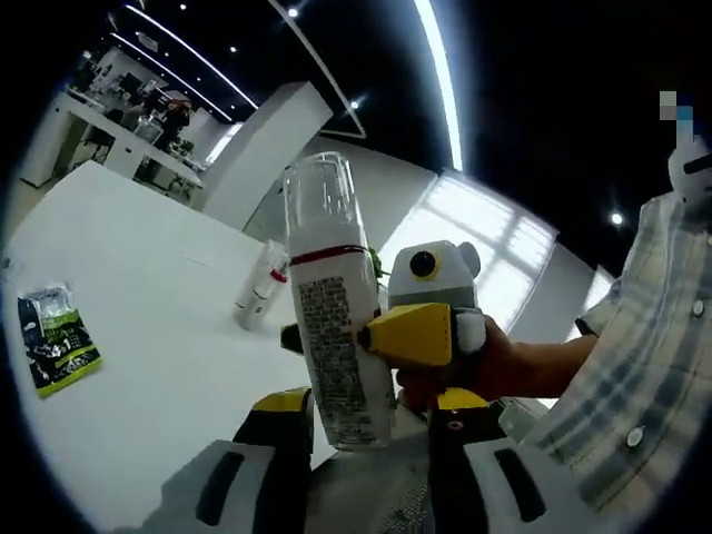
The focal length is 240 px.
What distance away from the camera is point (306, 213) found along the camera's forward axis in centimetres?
8.5

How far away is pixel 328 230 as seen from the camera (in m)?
0.083

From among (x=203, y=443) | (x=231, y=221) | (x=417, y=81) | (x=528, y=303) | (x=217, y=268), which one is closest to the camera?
(x=203, y=443)

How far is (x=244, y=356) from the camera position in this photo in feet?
1.151

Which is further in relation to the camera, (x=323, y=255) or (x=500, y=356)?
(x=500, y=356)

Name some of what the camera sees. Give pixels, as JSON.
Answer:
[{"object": "table", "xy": [134, 334]}, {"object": "green packet", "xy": [55, 339]}]

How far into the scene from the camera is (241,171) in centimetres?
229.6

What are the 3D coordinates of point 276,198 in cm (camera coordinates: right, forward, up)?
(-143.5, 335.7, 130.1)

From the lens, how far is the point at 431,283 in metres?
0.184

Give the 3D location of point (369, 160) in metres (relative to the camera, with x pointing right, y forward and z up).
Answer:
(0.036, 3.110, 1.750)

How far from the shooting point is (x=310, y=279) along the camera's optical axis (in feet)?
0.268

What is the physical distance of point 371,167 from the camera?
307.8 cm

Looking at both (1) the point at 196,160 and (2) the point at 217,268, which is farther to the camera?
(1) the point at 196,160

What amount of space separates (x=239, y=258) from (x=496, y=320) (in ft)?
7.953

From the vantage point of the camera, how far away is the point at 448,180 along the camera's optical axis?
2697 millimetres

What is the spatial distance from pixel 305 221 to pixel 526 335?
8.925 feet

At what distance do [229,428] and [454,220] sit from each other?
9.200ft

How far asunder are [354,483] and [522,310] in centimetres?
258.0
